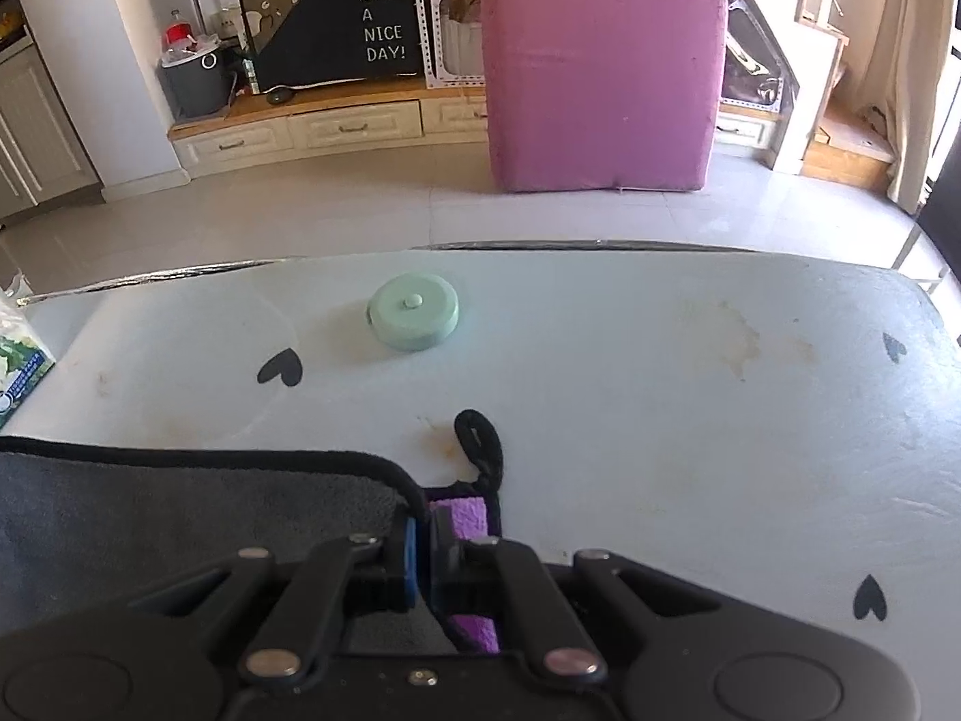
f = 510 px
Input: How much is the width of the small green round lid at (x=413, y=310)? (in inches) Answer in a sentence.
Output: From the image, the width of the small green round lid at (x=413, y=310) is estimated at 2.0 in.
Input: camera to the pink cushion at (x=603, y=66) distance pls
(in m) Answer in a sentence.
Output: Measured from the camera, the pink cushion at (x=603, y=66) is 1.168 m away.
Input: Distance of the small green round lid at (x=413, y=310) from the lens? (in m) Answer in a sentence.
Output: The camera sees the small green round lid at (x=413, y=310) at a depth of 0.278 m.
